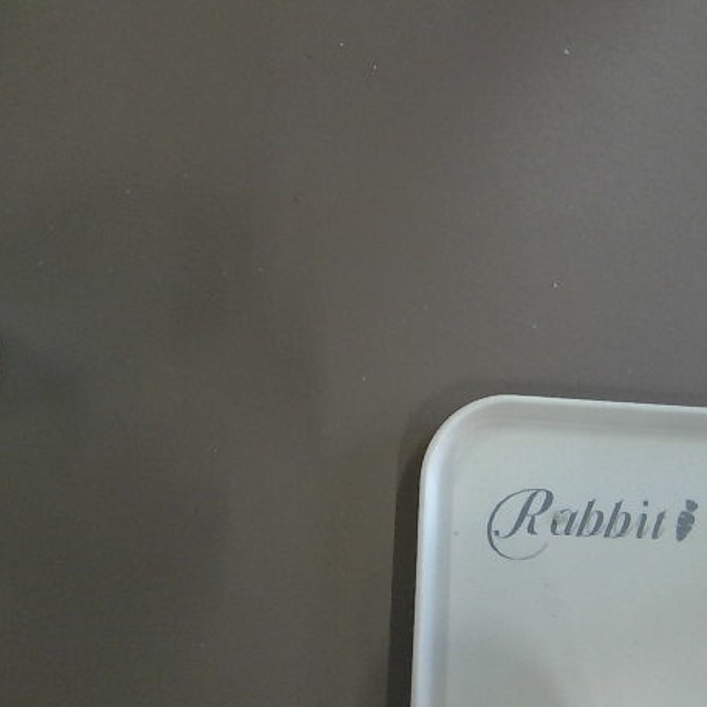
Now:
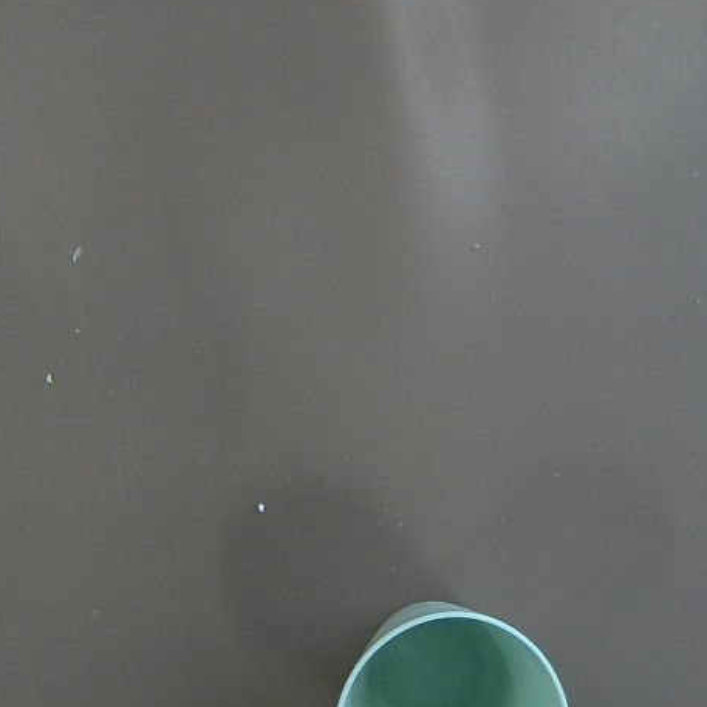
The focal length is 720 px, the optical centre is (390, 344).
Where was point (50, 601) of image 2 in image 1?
out of view
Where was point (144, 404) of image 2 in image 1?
out of view
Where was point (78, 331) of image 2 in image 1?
out of view
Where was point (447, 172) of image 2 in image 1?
out of view
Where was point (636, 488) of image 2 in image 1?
[217, 221]
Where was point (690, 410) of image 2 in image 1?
[302, 154]
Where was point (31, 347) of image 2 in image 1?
out of view
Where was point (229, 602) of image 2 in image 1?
out of view
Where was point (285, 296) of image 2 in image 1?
out of view
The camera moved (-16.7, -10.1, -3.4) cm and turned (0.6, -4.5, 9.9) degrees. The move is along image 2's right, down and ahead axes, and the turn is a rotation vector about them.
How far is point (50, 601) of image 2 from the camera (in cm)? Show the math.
In image 1: out of view, so can't triangulate
Depth by eye ≈ 31.4 cm
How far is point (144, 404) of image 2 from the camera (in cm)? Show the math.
In image 1: out of view, so can't triangulate
Depth by eye ≈ 33.1 cm
